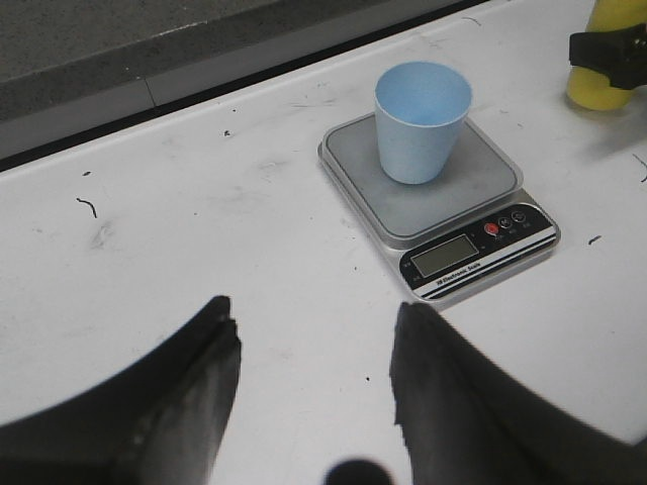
**dist point (419, 96) to point (504, 24), in mm? Reply in plain English.**
Going straight from point (419, 96) to point (504, 24) covers 296 mm.

**point (361, 74) vs point (314, 417), which is further away
Reply in plain English.**
Of point (361, 74) and point (314, 417), the camera is farther from point (361, 74).

**Calculate the distance from point (361, 74) to point (314, 417). [mm] Reply in plain English.**
The segment joining point (361, 74) and point (314, 417) has a length of 391 mm.

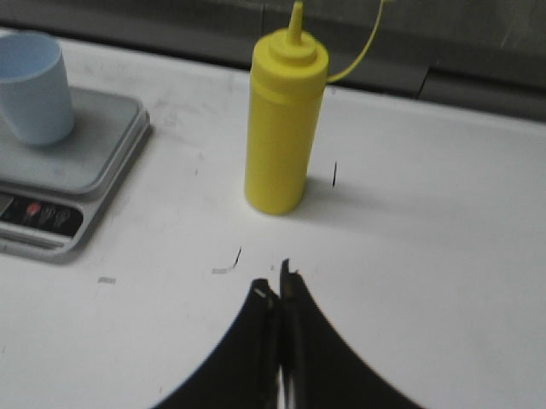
**dist point (521, 60) to point (122, 87), in mm? Reply in plain English.**
Going straight from point (521, 60) to point (122, 87) covers 510 mm.

**point (259, 112) vs point (521, 60), which is further away
Reply in plain English.**
Of point (259, 112) and point (521, 60), the camera is farther from point (521, 60).

**Calculate the distance from point (451, 76) to point (70, 379). [mm] Reply in plain English.**
The segment joining point (451, 76) and point (70, 379) has a length of 550 mm.

